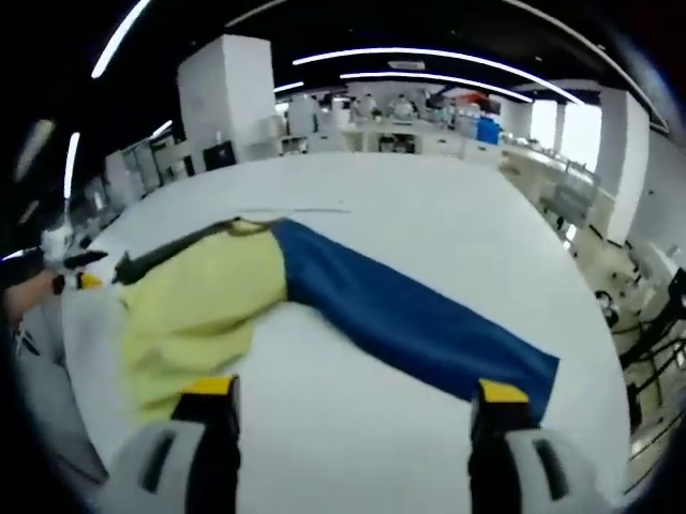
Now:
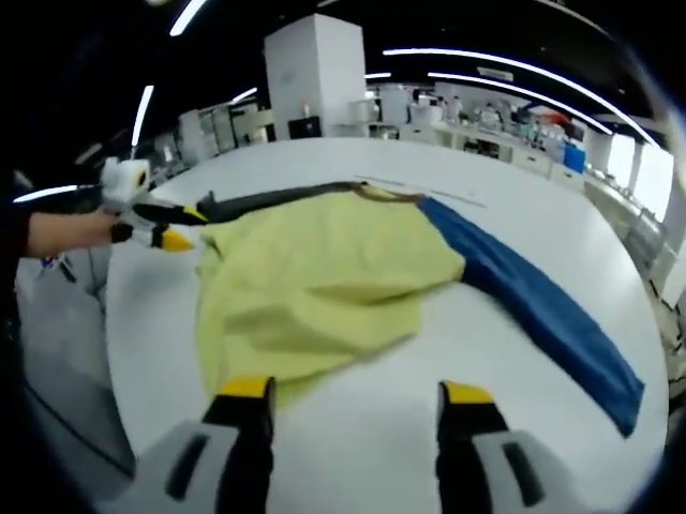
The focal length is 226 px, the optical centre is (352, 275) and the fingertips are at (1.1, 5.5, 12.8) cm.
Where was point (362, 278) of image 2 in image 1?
[207, 315]
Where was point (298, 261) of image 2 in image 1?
[172, 308]
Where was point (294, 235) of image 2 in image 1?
[174, 285]
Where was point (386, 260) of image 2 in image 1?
[229, 294]
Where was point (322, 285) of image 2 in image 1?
[180, 327]
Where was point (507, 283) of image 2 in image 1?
[327, 294]
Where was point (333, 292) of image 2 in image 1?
[189, 330]
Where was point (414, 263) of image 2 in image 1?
[249, 292]
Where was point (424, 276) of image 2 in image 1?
[254, 302]
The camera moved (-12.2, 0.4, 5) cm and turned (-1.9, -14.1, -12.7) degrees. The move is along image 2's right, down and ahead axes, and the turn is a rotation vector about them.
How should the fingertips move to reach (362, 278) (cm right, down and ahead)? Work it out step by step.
Same point in image 1: (207, 315)
Lens distortion: too large to triangulate
Depth by eye ≈ 19.8 cm
Right of the camera = (x - centre x) · depth / focal length = (362 - 352) · 19.8 / 226 = 0.9 cm
Down from the camera = (y - centre y) · depth / focal length = (278 - 275) · 19.8 / 226 = 0.3 cm
From the fingertips = (right, down, depth) - fingertips = (0.9, 0.3, 19.8) - (1.1, 5.5, 12.8) = (-0.2, -5.2, 7.0) cm
Between the fingers? no
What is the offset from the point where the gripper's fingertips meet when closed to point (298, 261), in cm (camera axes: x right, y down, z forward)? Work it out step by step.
Same point in image 1: (172, 308)
Lens distortion: too large to triangulate
Depth by eye ≈ 23.1 cm
Right of the camera ≈ -5.7 cm
Down from the camera ≈ -1.4 cm
From the fingertips = (right, down, depth) - fingertips = (-5.7, -1.4, 23.1) - (1.1, 5.5, 12.8) = (-6.8, -6.9, 10.3) cm
Between the fingers? no
